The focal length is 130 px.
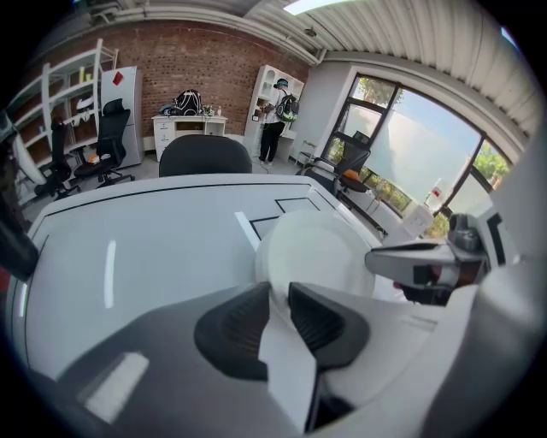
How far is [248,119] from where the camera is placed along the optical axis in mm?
2265

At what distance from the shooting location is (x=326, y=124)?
2.214 meters

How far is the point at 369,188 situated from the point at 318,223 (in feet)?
8.933

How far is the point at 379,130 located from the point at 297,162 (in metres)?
1.881

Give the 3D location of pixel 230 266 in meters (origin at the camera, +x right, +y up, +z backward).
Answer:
(-0.054, -0.056, -0.140)

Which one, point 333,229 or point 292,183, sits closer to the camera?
point 333,229

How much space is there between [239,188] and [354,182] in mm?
2015

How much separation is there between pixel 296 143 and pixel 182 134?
2472 mm

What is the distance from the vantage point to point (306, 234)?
6.37 inches

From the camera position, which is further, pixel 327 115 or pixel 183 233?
pixel 327 115

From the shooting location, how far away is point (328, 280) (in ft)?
0.483

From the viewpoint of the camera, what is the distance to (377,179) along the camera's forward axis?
6.629 feet

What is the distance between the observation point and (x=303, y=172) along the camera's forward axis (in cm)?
124.2

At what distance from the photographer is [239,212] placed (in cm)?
20.7

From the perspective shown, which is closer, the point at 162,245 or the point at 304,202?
the point at 162,245

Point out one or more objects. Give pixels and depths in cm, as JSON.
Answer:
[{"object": "plate", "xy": [312, 252], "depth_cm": 15.8}]

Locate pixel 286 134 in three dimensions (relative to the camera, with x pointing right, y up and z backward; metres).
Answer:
(0.211, 1.833, -2.520)

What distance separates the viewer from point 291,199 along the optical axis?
27.8 centimetres
